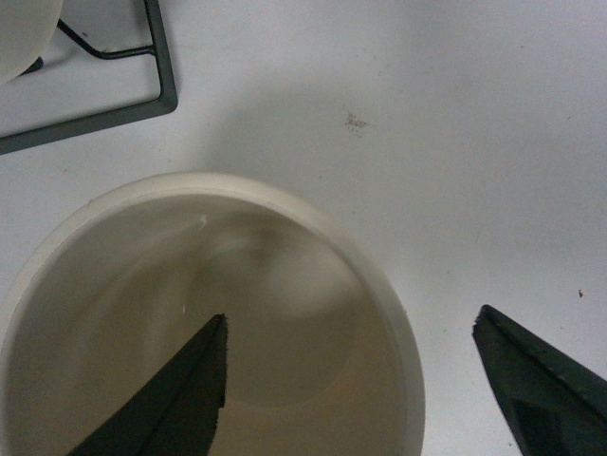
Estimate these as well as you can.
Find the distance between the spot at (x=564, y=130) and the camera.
15.5 centimetres, roughly.
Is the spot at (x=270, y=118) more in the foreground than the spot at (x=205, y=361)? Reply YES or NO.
NO
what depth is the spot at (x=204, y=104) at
Estimated at 16.9 centimetres.
